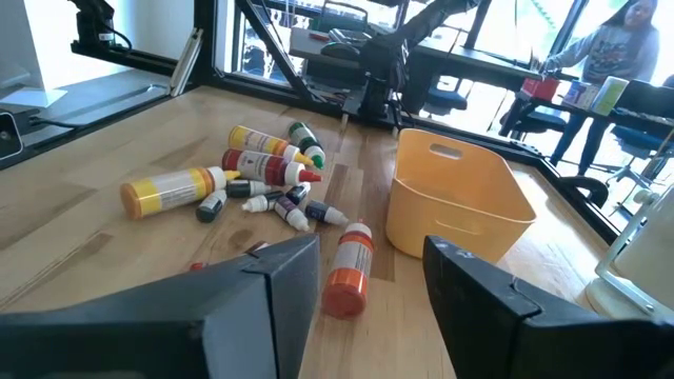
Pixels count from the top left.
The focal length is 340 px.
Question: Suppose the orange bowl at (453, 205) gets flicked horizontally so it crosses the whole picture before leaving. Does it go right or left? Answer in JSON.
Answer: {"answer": "left"}

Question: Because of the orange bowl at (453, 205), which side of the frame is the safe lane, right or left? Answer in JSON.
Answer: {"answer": "left"}

